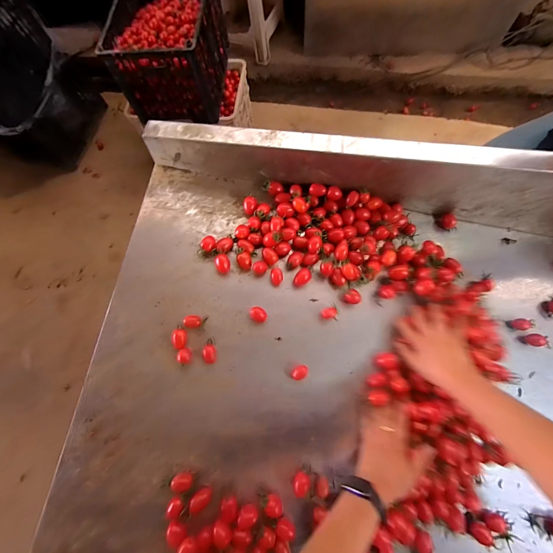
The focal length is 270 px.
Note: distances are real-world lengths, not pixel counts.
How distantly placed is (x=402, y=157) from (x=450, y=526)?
622 millimetres

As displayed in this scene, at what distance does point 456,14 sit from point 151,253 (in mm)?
1759

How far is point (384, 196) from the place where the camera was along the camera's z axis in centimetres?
58.6

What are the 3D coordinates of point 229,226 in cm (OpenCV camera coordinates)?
(-10.1, -10.7, 57.5)

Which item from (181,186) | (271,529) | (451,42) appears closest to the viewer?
(271,529)

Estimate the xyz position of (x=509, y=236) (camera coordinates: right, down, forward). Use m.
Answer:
(0.543, -0.093, 0.628)

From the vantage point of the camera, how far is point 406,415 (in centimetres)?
46.3

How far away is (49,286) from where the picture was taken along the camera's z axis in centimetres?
114.6

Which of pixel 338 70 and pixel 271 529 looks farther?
pixel 338 70

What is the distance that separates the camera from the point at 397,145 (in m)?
0.481

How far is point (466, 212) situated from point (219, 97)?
40.85 inches

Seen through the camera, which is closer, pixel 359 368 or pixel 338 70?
pixel 359 368

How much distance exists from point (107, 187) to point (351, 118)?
1250mm

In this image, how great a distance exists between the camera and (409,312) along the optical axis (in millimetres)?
542

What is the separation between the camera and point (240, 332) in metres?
0.522

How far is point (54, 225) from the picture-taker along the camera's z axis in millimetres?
1182

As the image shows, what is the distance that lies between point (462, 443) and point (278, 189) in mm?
600

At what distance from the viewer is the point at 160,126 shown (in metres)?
0.526

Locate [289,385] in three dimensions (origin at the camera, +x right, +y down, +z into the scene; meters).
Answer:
(0.024, 0.204, 0.506)

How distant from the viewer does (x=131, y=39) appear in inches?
36.05

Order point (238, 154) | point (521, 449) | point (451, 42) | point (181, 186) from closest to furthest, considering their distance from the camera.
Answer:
1. point (521, 449)
2. point (238, 154)
3. point (181, 186)
4. point (451, 42)

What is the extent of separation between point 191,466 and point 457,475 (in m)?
0.454

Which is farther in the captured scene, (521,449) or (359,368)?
(359,368)
